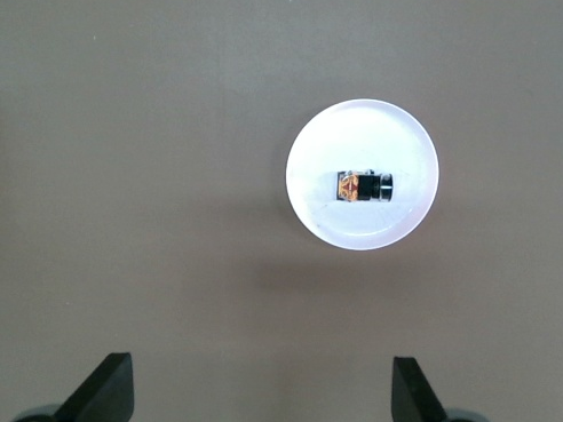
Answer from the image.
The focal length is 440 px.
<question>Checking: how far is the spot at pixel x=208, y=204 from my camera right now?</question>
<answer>Depth: 0.574 m.</answer>
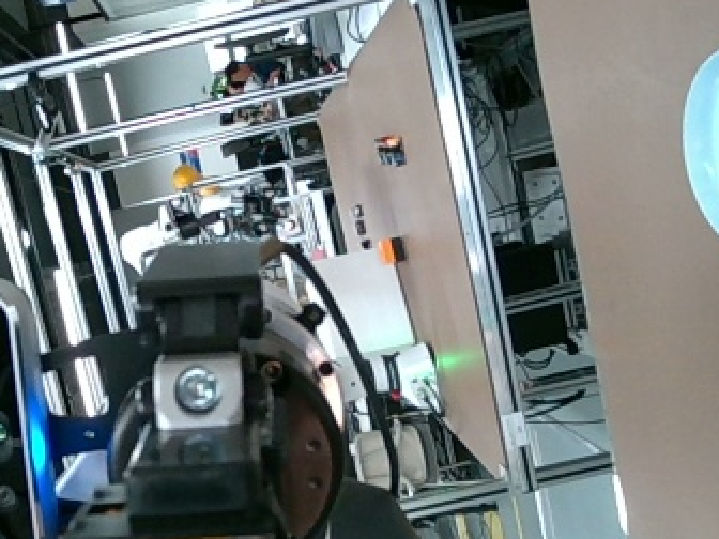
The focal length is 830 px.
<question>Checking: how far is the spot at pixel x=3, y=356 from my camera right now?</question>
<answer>Depth: 0.273 m.</answer>
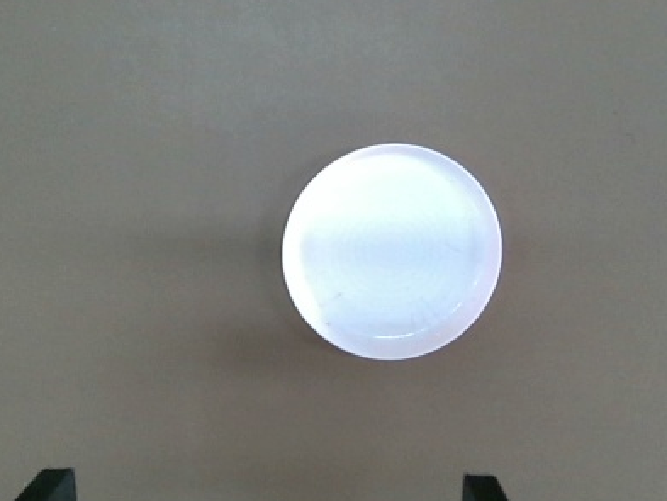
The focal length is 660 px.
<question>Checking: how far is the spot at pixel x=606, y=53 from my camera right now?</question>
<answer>Depth: 0.551 m.</answer>
